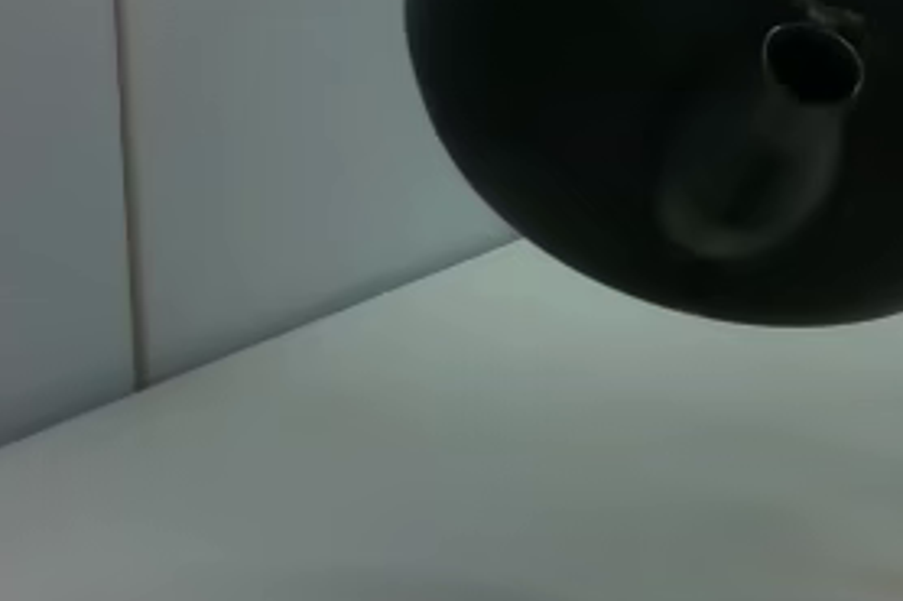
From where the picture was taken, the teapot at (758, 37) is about 0.29 m away.
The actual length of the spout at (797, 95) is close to 0.04 m.
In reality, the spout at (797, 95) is 0.02 m wide.
